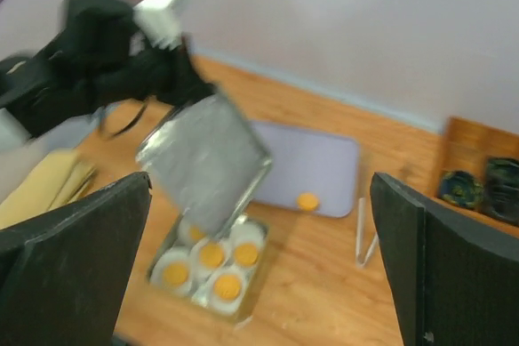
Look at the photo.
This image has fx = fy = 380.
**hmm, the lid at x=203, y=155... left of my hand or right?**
left

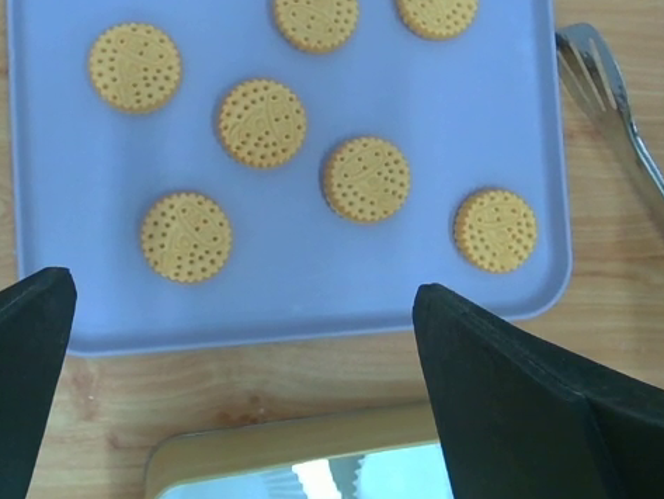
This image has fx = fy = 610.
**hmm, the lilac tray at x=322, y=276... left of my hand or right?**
right

